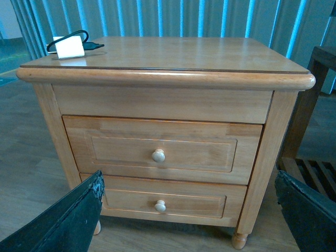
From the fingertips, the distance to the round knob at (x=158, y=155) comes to two hundred ninety-eight millimetres.
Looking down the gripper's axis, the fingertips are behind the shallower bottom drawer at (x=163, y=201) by two hundred sixty-three millimetres.
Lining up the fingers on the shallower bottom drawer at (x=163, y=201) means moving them twenty millimetres left and three hundred twenty-six millimetres down.
